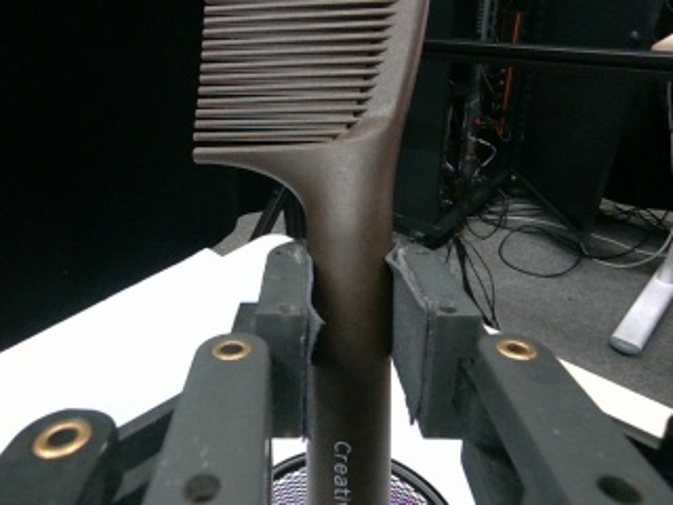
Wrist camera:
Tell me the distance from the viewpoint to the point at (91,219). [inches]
The depth is 19.0in.
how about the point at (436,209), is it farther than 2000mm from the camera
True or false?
false
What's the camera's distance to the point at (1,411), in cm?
Somewhere near 32.4cm.
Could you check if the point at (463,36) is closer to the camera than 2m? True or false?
true
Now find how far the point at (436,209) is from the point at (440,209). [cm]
Roughly 5.4cm in a straight line.
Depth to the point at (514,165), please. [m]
Somewhere near 1.883m.
